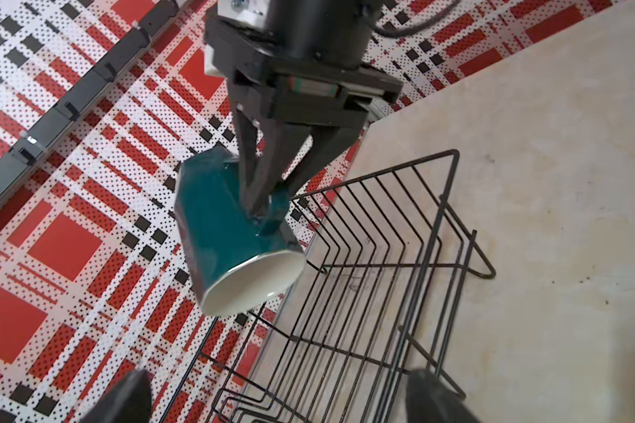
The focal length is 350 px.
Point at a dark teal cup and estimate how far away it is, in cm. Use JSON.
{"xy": [243, 252], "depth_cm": 22.9}
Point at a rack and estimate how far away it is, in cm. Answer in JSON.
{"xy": [309, 413], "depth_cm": 42.2}
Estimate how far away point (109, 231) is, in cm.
55.0
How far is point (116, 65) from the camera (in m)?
0.54
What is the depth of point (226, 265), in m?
0.23
